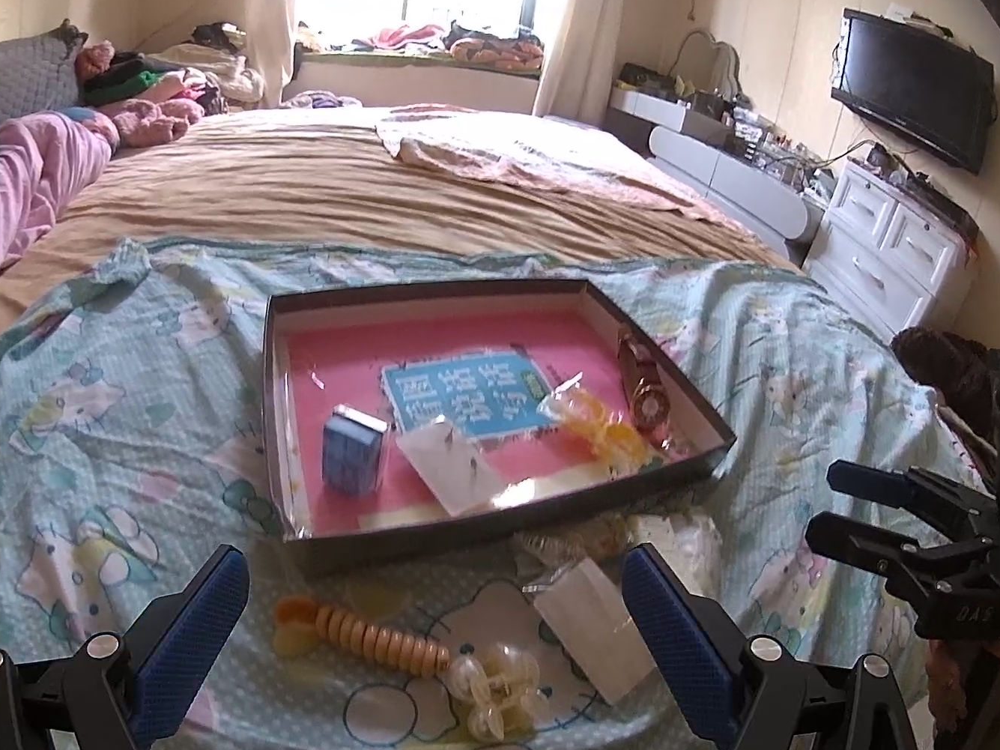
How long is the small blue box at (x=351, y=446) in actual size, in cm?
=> 4.7 centimetres end to end.
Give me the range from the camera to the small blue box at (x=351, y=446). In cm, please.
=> It's about 23.9 centimetres away.
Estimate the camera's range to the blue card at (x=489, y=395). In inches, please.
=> About 13.1 inches.
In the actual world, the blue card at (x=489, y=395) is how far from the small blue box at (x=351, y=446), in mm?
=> I get 129 millimetres.
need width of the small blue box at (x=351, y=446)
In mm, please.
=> I'd estimate 33 millimetres.
